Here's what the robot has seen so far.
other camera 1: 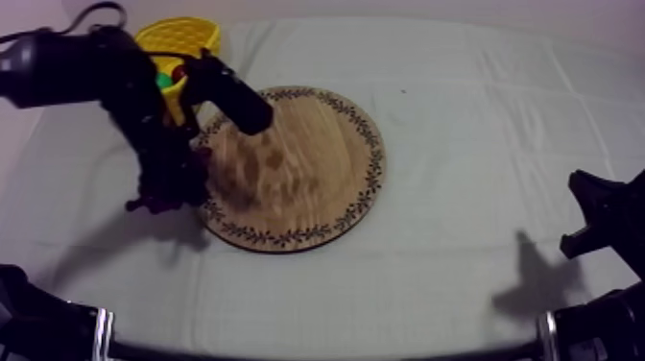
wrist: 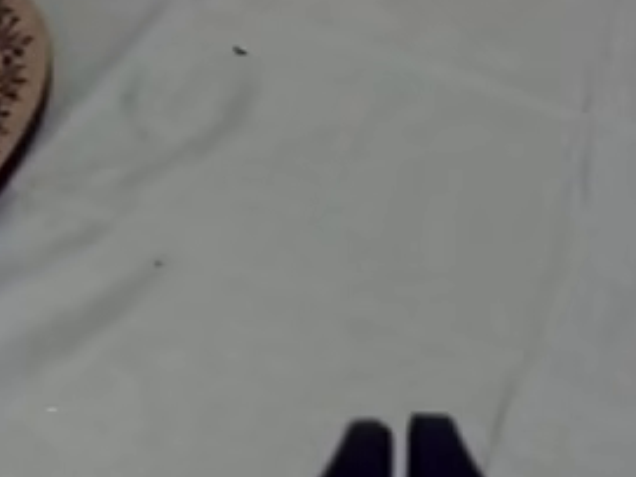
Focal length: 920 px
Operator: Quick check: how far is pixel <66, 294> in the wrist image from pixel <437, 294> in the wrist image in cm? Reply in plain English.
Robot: Going straight from pixel <66, 294> in the wrist image to pixel <437, 294> in the wrist image covers 13.7 centimeters.
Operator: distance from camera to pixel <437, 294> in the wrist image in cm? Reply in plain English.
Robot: Relative to the camera, pixel <437, 294> in the wrist image sits at a depth of 34.2 centimeters.
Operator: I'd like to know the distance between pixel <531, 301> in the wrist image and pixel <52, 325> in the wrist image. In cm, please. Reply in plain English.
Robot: Between pixel <531, 301> in the wrist image and pixel <52, 325> in the wrist image, the distance is 17.9 centimeters.
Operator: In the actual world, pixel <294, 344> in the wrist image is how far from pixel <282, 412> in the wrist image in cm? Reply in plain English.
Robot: Measured in 3D, the distance from pixel <294, 344> in the wrist image to pixel <282, 412> in the wrist image is 2.9 centimeters.
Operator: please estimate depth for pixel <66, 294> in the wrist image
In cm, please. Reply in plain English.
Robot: From where the picture was taken, pixel <66, 294> in the wrist image is about 32.0 centimeters away.
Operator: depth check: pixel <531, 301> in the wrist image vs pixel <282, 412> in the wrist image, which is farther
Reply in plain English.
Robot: Of pixel <531, 301> in the wrist image and pixel <282, 412> in the wrist image, the one sitting further away is pixel <531, 301> in the wrist image.
